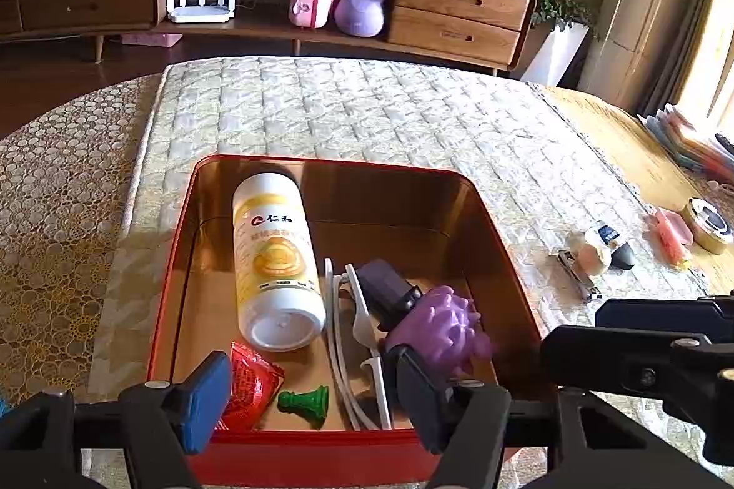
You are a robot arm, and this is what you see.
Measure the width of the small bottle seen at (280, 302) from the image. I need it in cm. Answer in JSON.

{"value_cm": 4.3}

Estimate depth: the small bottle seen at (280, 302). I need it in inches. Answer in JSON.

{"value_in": 8.8}

